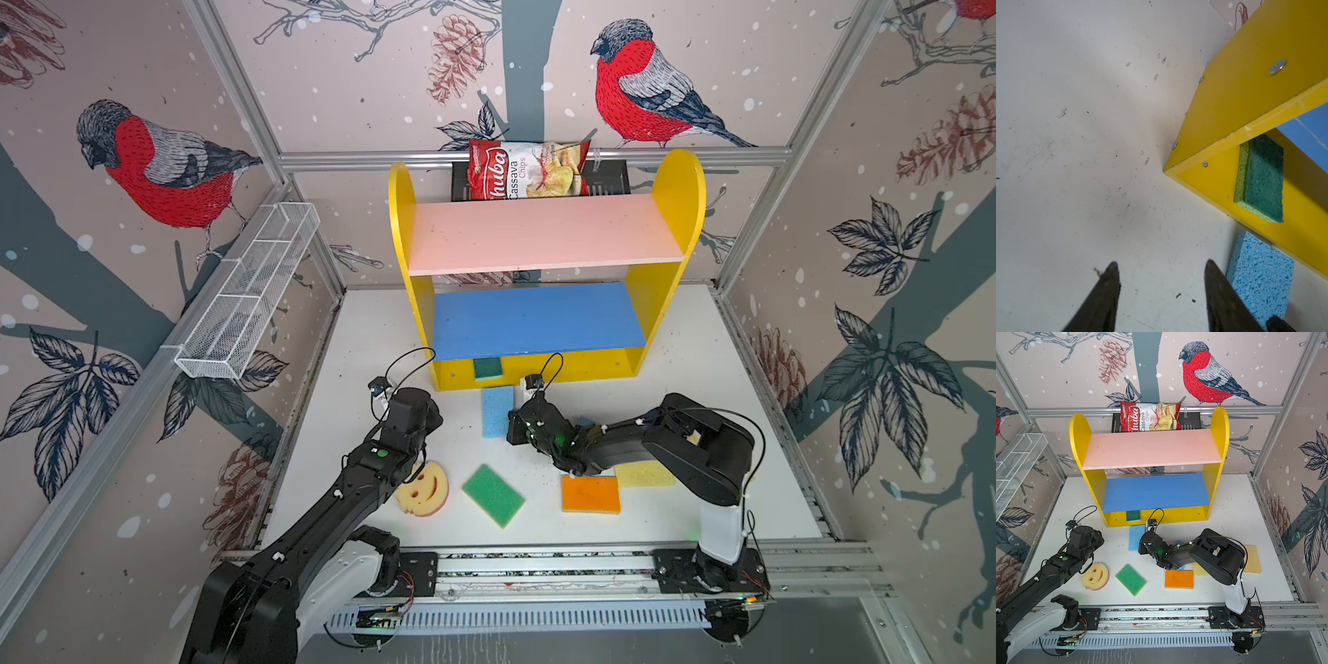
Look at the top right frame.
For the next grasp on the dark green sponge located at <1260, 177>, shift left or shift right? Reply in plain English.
Horizontally, the dark green sponge located at <1260, 177> is offset from the gripper to the right.
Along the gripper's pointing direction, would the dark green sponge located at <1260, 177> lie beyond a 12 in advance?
No
